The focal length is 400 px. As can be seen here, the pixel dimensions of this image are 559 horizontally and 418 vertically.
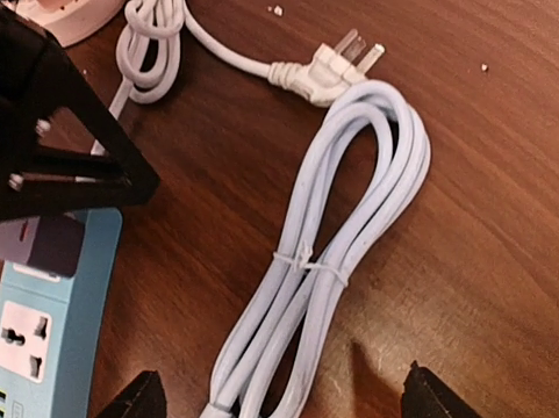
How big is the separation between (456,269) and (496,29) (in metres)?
0.166

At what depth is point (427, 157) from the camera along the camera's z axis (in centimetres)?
18.4

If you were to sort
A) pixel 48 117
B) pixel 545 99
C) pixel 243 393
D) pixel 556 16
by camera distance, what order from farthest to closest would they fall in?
pixel 556 16, pixel 545 99, pixel 243 393, pixel 48 117

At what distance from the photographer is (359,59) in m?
0.217

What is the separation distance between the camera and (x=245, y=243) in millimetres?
190

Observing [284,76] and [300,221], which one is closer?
[300,221]

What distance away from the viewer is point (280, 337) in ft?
0.488

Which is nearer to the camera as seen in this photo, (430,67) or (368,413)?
(368,413)

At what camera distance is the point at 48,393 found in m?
0.144

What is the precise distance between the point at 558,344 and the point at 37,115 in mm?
239

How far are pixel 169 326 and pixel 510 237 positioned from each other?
0.174m

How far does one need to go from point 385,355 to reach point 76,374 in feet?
0.476

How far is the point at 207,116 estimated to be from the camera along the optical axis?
21.7 cm

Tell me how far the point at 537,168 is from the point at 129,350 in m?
0.233

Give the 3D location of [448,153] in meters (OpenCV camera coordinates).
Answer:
(0.088, -0.028, 0.192)

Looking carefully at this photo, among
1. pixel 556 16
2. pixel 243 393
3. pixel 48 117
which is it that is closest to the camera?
pixel 48 117

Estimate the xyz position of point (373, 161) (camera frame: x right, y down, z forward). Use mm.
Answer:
(48, -24, 195)

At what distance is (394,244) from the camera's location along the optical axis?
0.594ft

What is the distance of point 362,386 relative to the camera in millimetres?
162

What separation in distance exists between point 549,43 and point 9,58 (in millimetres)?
299

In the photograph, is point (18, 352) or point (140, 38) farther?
point (140, 38)

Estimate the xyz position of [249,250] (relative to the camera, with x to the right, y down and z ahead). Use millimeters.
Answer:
(-14, 20, 189)

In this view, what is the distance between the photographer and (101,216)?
18.2 centimetres
